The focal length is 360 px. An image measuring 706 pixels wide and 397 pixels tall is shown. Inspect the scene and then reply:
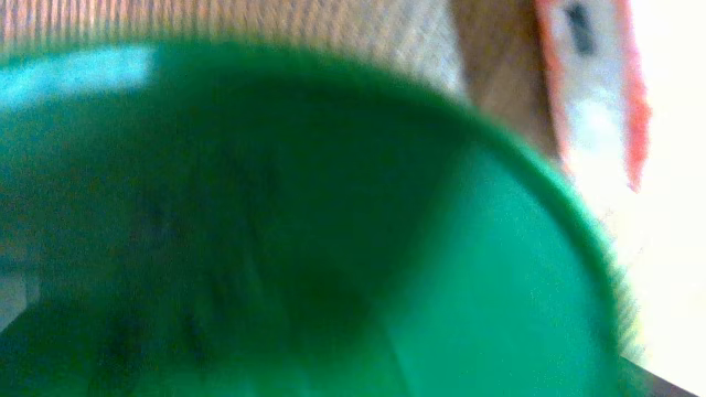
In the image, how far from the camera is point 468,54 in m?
0.10

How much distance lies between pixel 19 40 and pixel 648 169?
0.506ft

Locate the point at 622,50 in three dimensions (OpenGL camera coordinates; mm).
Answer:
(58, 32, -76)

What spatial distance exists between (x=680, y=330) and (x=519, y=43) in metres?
0.14

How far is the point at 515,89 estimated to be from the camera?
4.11 inches

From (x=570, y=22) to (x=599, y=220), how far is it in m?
0.07

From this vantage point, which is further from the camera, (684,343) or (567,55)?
(684,343)

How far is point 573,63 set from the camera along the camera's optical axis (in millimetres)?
89

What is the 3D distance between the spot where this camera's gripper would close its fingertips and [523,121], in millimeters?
80

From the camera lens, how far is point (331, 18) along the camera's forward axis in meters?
0.09

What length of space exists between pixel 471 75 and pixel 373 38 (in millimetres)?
30

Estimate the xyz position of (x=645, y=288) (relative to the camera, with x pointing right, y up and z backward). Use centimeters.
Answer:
(11.5, -3.5, -13.7)

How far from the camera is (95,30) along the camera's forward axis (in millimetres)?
87

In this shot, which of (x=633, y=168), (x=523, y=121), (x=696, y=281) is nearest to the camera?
(x=633, y=168)

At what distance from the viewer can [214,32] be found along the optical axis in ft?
0.30

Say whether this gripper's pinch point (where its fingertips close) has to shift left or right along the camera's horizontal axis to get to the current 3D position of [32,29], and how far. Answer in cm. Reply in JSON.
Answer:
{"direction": "left", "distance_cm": 7.6}

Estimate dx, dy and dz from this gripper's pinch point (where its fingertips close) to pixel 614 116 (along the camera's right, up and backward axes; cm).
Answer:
(6.3, 5.4, 1.1)

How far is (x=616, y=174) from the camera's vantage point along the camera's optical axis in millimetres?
90

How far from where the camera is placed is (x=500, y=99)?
10.5cm

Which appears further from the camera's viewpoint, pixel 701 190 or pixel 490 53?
pixel 701 190

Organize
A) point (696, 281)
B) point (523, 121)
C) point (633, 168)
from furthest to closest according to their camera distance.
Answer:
1. point (696, 281)
2. point (523, 121)
3. point (633, 168)

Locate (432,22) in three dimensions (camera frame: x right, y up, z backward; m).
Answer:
(0.022, 0.047, -0.096)

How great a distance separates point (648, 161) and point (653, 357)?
11.9 cm

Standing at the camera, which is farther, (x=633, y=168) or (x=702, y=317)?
(x=702, y=317)

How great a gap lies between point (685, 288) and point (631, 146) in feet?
0.33

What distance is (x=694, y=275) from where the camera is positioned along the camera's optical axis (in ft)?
0.45

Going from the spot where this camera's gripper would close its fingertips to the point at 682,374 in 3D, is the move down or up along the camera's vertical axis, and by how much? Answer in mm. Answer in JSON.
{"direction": "down", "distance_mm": 44}
